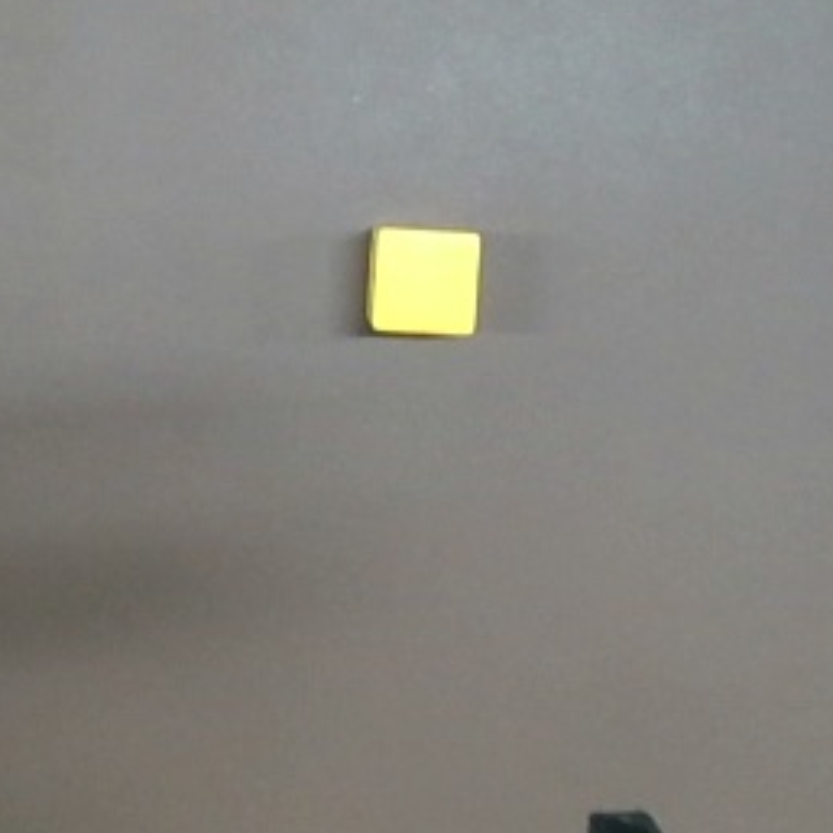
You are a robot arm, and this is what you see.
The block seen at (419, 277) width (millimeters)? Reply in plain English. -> To fit around the block seen at (419, 277), the fingers should spread 53 mm.
